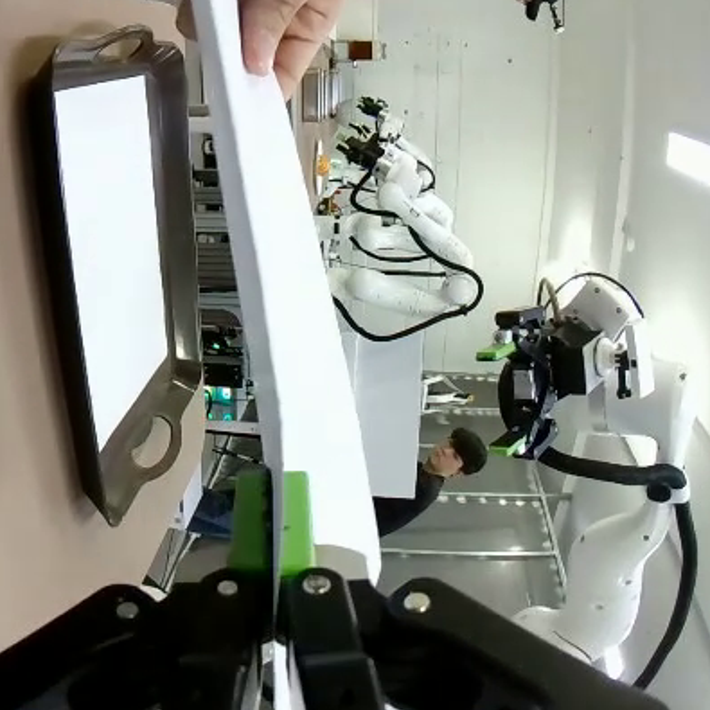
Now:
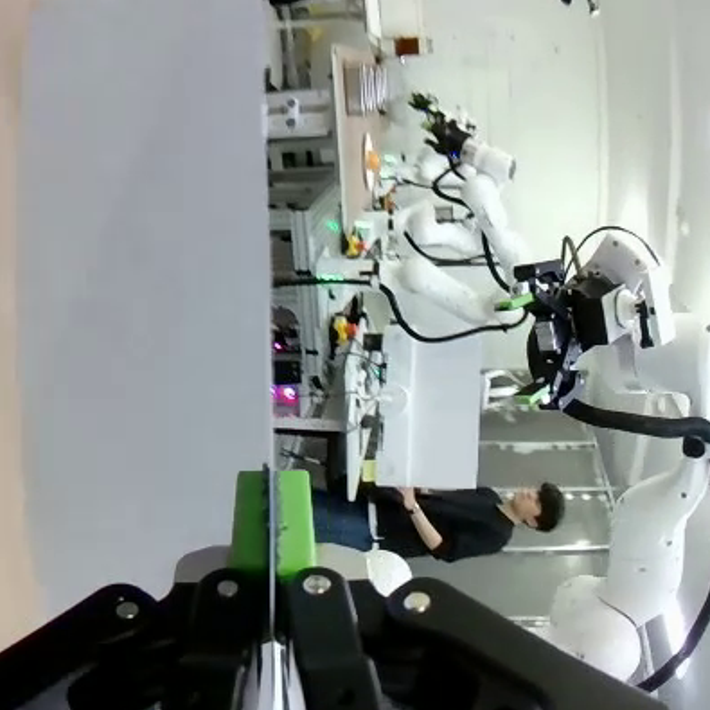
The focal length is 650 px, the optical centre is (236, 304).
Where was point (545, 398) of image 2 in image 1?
[521, 448]
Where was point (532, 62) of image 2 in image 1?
[485, 71]
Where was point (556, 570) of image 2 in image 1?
[489, 577]
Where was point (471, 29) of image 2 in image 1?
[426, 36]
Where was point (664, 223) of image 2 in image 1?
[609, 239]
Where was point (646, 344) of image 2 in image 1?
[623, 394]
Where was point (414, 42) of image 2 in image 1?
[368, 46]
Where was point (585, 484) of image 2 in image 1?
[518, 490]
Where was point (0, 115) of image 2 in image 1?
out of view
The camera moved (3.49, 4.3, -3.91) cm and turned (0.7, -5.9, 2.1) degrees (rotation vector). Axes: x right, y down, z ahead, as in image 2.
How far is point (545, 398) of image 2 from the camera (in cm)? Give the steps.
In image 1: (521, 448)
Lens distortion: too large to triangulate
Estimated depth ≈ 58.4 cm
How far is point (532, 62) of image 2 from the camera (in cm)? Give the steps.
In image 1: (485, 71)
Lens distortion: too large to triangulate
Estimated depth ≈ 447.9 cm
